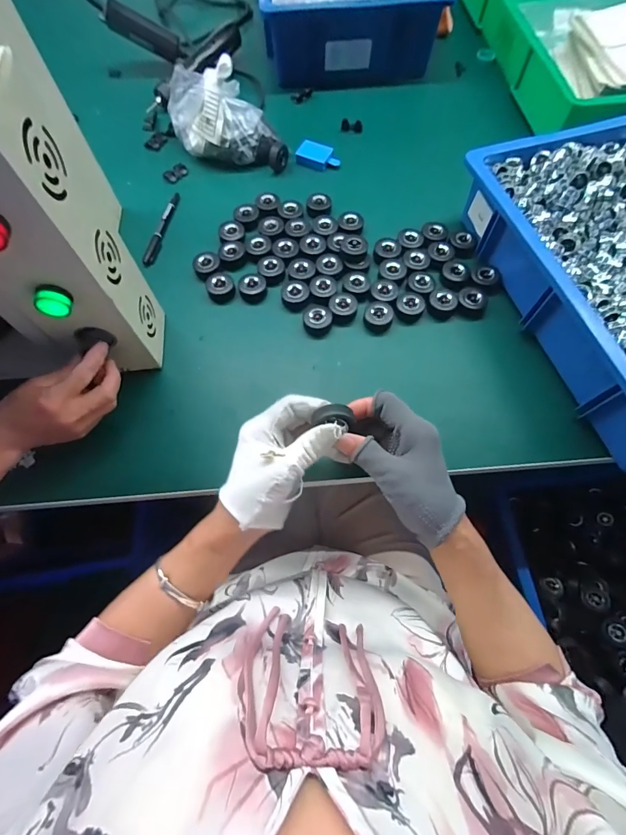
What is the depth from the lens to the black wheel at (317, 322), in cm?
48.5
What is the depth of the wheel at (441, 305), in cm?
49.3
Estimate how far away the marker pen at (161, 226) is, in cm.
55.6
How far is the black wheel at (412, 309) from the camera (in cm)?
49.6
